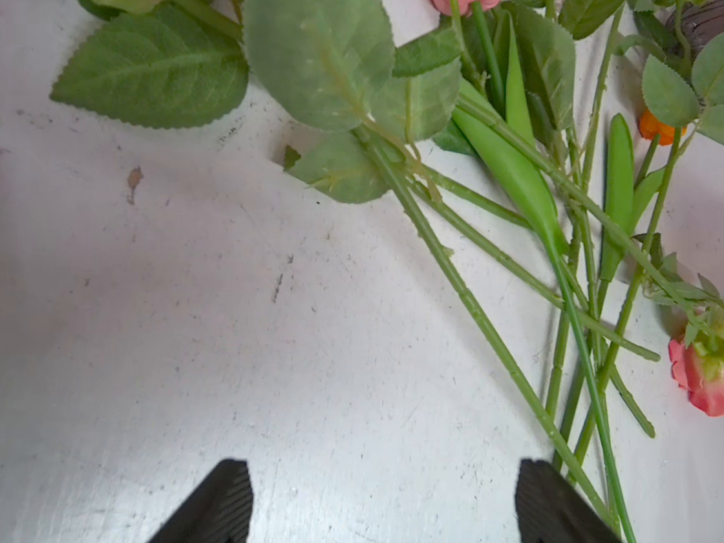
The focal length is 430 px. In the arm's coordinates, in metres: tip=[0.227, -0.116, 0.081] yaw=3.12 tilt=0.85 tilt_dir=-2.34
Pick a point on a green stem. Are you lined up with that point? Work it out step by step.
Green stem: at (380, 161)
Spot straight below the gripper: (257, 415)
Offset right in the picture ≈ 0.027 m
Offset up in the picture ≈ 0.081 m
Picture right, in the arm's axes = (cos(yaw), sin(yaw)) = (cos(3.12), sin(3.12)) = (-1.000, 0.022)
Picture up, in the arm's axes = (-sin(yaw), cos(yaw)) = (-0.022, -1.000)
Move = offset right × picture right + offset up × picture up = 0.027 × (-1.000, 0.022) + 0.081 × (-0.022, -1.000) = (-0.029, -0.080) m
New position = tip + move = (0.227, -0.116) + (-0.029, -0.080) = (0.198, -0.196) m
Length of the move = √((-0.029)² + (-0.080)²) = 0.085 m
Lined up (within 0.02 m)? 0.085 ≥ 0.02, so no
